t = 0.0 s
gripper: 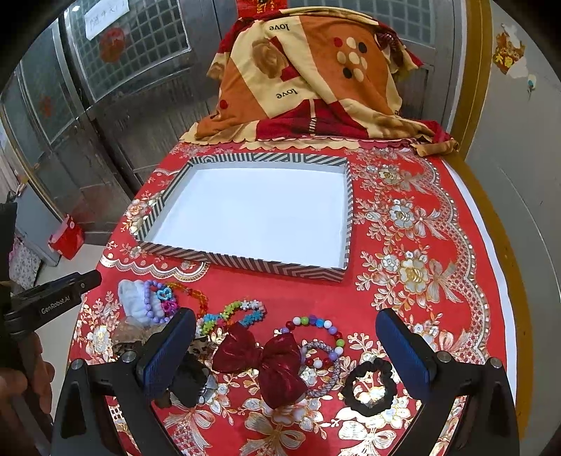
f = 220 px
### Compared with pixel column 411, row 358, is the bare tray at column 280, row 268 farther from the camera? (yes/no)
yes

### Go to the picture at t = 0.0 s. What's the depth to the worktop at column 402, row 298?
~24.1cm

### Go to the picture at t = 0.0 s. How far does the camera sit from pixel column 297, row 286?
~26.9cm

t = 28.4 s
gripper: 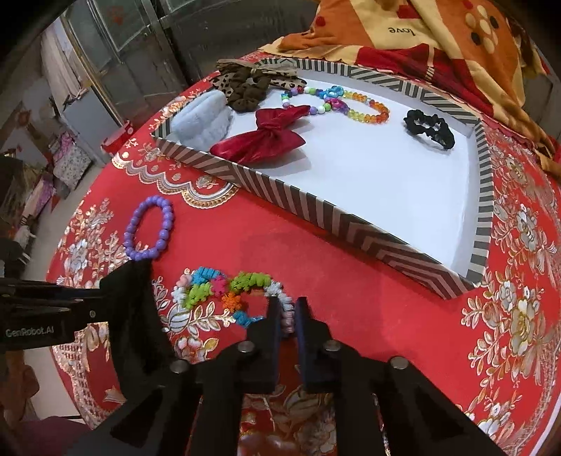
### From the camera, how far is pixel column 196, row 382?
~6.3cm

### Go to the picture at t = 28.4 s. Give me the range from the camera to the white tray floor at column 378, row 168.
~16.3cm

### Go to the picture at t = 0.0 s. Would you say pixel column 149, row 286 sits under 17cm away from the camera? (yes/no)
no

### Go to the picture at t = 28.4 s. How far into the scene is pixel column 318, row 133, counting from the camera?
~19.0cm

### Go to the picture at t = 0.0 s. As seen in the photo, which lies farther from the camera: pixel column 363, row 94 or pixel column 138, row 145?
pixel column 138, row 145

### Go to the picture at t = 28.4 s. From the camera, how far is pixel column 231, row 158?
~16.4cm

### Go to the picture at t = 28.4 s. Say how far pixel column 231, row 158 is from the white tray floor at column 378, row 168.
~12.4cm

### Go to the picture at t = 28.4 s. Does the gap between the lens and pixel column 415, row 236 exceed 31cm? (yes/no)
no

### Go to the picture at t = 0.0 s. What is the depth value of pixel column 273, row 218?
~33.2cm

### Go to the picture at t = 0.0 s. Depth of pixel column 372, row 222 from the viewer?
~31.2cm

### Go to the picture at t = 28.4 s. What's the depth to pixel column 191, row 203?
~18.0cm

